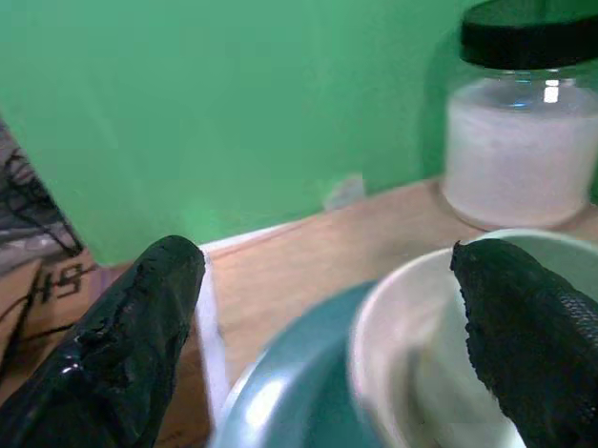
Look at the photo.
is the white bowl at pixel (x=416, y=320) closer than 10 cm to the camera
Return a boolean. False
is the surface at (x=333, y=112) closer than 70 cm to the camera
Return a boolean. True
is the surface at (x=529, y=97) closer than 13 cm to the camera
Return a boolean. False
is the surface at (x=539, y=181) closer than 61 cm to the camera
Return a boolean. True
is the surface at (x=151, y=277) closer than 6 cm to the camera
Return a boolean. False
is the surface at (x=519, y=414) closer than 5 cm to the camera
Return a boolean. False
